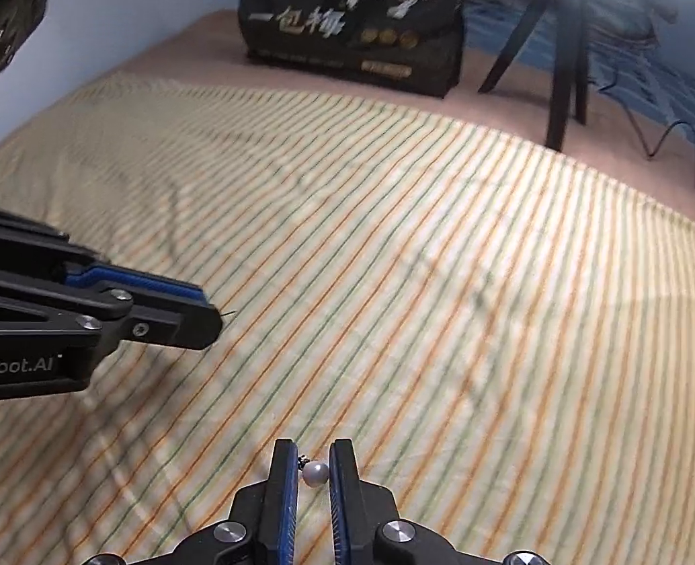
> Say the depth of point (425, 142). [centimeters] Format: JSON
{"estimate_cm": 29}
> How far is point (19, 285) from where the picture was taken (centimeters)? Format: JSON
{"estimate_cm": 8}
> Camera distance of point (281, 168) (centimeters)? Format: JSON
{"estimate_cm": 27}
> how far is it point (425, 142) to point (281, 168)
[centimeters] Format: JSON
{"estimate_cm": 11}
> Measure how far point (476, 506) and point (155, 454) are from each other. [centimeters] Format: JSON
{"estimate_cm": 13}
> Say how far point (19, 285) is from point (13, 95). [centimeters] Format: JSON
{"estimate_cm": 50}
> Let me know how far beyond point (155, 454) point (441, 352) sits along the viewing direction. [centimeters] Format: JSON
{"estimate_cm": 3}
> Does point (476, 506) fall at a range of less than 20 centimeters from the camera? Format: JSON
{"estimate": true}
